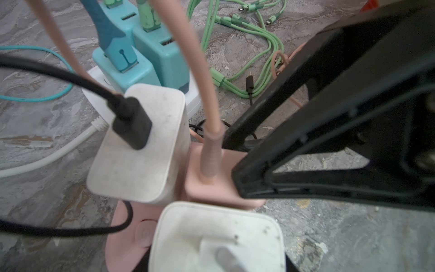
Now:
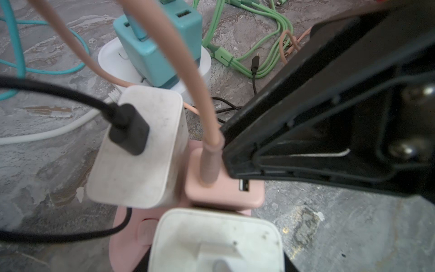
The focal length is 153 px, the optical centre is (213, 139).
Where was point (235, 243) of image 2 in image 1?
moved
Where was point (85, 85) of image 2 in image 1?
[69, 111]
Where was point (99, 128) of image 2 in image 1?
[82, 158]
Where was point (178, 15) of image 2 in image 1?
[162, 43]
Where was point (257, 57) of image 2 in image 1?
[251, 77]
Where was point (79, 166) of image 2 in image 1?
[58, 203]
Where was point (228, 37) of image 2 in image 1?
[220, 57]
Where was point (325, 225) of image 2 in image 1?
[329, 258]
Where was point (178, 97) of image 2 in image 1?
moved
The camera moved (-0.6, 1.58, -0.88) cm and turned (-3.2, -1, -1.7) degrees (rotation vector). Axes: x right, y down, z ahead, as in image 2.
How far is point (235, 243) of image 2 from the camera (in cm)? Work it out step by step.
Same point in image 1: it moved, so can't triangulate
Depth ~ 5.5 cm
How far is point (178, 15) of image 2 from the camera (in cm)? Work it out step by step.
Same point in image 1: (162, 43)
Lens distortion: small, but non-square pixels can throw off triangulation
Depth ~ 11.8 cm
